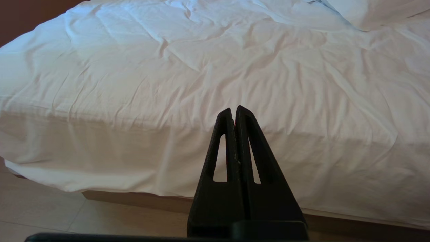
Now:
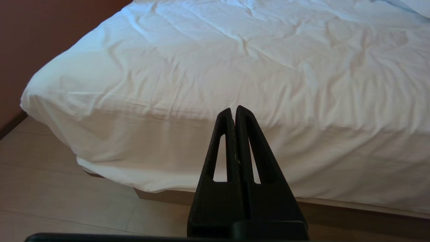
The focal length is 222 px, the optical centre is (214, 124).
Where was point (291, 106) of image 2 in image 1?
[179, 108]
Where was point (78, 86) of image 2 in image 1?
out of view
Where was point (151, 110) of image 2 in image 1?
[52, 112]
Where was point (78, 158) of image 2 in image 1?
[6, 160]
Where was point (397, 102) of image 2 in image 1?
[280, 103]
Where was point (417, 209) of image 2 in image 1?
[316, 207]
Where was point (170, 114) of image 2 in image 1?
[70, 116]
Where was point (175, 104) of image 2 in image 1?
[73, 106]
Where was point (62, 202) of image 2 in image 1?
[9, 204]
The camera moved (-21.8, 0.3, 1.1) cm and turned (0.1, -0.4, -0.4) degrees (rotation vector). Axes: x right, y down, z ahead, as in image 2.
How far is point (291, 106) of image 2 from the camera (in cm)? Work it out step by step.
In image 1: (179, 108)
Lens distortion: small
Corrected for the turn = (179, 108) rotated by (-0.1, 0.4, 0.4) degrees = (181, 108)
Parallax in x = 181 - 291 = -110 px
Pixels from centre = 181 - 214 = -33 px
Depth = (focal length * move right - pixels from centre * move ahead) / parallax = (222 * (-21.8) - (-33) * 1.1) / (-110) = (-4839.6 - (-36.3)) / (-110) = -4803.3 / (-110) = 43.7 cm
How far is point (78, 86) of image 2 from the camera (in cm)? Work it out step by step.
In image 1: out of view, so can't triangulate
Depth by eye ≈ 52.5 cm
